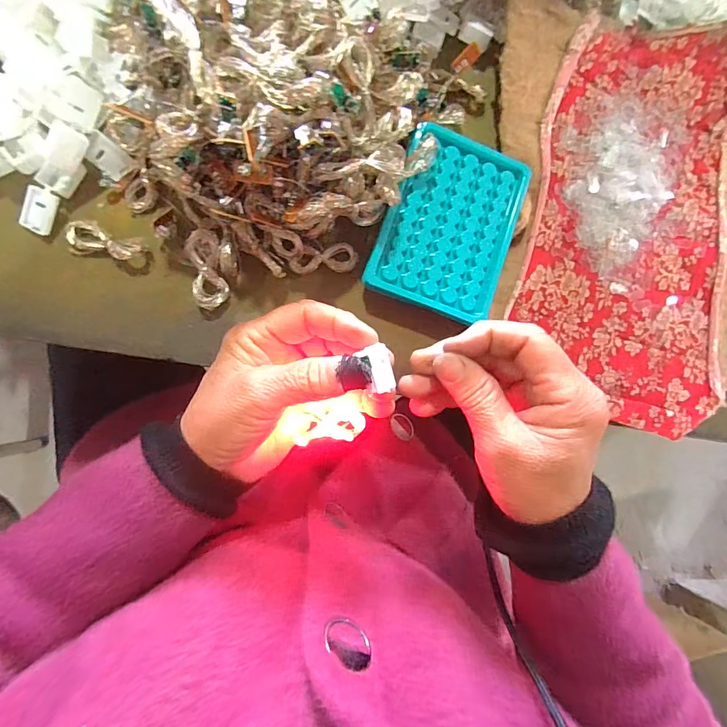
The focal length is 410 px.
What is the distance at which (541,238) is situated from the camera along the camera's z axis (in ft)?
1.064

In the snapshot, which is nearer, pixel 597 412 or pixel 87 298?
pixel 597 412

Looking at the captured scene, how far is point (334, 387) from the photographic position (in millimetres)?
220

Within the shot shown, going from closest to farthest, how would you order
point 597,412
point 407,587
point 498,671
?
point 597,412 < point 498,671 < point 407,587

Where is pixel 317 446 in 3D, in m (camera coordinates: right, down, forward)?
(-0.042, 0.076, 0.375)

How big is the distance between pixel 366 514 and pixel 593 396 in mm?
228

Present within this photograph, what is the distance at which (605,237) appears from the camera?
0.336 metres

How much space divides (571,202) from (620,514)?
106.3cm

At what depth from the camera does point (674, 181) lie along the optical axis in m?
0.352

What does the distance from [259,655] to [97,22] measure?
14.47 inches

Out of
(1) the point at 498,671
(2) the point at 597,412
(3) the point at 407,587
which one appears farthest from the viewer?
(3) the point at 407,587

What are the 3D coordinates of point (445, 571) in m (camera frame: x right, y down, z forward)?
(0.074, 0.189, 0.369)

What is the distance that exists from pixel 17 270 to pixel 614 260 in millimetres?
447

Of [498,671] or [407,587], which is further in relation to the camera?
[407,587]

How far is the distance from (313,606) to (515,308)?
25.0cm

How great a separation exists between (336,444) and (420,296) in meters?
0.163

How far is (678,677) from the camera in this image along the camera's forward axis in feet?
0.798

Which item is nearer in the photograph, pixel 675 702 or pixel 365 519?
pixel 675 702

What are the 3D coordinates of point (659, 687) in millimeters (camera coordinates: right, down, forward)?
(171, 187, 234)

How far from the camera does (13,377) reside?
906mm

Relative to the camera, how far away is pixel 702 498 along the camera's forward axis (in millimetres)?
1134

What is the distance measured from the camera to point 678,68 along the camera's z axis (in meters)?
0.352

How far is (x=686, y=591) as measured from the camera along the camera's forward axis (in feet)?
3.468
